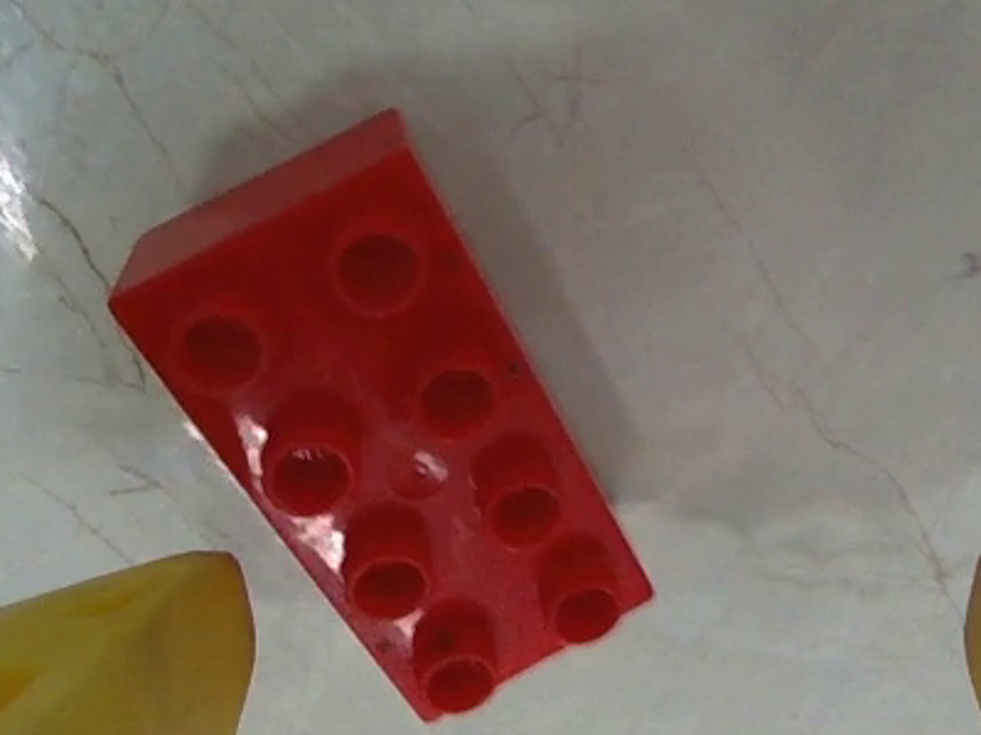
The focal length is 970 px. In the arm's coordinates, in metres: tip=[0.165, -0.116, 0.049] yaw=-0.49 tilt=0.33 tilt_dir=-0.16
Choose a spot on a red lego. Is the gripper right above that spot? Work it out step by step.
Red lego: pixel (379, 419)
Where the gripper would land: (559, 506)
Offset right in the picture ≈ -0.019 m
Offset up in the picture ≈ 0.014 m
Picture right, in the arm's axes = (cos(yaw), sin(yaw)) = (cos(-0.49), sin(-0.49)) = (0.882, -0.471)
Picture up, in the arm's axes = (-sin(yaw), cos(yaw)) = (0.471, 0.882)
Move = offset right × picture right + offset up × picture up = -0.019 × (0.882, -0.471) + 0.014 × (0.471, 0.882) = (-0.010, 0.021) m
Target = tip + move = (0.165, -0.116) + (-0.010, 0.021) = (0.155, -0.095) m
Distance to move = √((-0.010)² + 0.021²) = 0.023 m
Lined up (within 0.02 m)? 0.023 ≥ 0.02, so no
